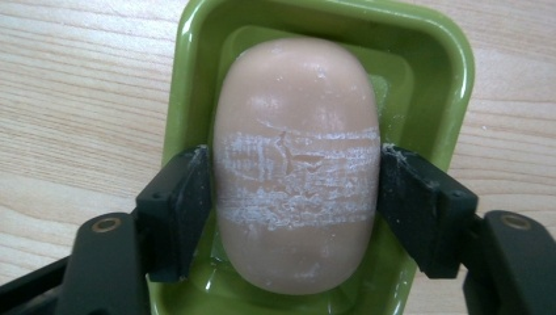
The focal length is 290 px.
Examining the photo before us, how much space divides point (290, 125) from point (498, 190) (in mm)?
115

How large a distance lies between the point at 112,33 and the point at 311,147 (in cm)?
10.3

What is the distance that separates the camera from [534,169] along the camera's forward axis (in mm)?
127

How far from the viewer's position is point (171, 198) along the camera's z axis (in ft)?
0.209

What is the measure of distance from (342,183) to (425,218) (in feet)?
0.073

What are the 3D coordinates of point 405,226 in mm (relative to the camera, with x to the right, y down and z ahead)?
(36, 20, 81)

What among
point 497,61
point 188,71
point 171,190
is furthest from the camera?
point 497,61

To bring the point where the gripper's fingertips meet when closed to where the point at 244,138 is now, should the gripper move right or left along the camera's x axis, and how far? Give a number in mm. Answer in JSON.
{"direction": "left", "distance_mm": 17}

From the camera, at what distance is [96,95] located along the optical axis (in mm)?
124

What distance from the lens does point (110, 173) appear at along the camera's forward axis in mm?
129

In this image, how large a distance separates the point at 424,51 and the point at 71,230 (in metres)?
0.170

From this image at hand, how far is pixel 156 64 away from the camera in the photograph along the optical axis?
12.0cm

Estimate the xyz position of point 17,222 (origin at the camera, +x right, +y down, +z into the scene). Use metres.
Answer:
(-0.126, 0.032, 0.137)

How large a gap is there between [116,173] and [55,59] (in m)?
0.055

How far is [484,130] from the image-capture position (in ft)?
0.409

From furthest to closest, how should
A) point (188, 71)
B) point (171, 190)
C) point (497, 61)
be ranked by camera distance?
1. point (497, 61)
2. point (188, 71)
3. point (171, 190)

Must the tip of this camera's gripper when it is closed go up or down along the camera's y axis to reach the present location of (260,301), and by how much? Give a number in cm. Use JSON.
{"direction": "down", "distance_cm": 4.9}

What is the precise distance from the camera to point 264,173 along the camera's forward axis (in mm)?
76

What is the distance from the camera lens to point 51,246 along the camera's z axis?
0.138 metres

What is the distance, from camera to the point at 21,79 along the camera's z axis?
12.5 centimetres

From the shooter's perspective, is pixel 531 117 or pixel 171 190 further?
pixel 531 117

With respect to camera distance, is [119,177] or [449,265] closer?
[449,265]

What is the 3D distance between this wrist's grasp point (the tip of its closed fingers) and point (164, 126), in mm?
62

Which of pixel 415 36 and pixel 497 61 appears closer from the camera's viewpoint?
pixel 415 36

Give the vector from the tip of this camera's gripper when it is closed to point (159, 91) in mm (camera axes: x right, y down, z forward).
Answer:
(-59, -35, 9)

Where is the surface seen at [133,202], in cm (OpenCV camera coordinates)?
(-6.6, 2.1, 13.1)

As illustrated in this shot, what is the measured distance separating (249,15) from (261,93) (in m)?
0.030
